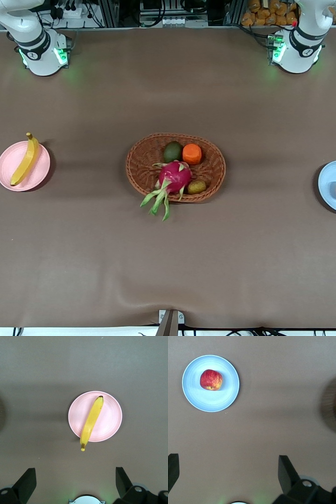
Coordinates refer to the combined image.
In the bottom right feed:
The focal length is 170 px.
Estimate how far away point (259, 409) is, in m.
0.628
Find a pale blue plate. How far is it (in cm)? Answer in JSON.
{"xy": [203, 401], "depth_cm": 61.1}
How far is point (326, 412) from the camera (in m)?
0.629
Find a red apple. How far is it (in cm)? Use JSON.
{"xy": [211, 379], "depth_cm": 52.6}
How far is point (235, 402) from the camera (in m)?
0.623
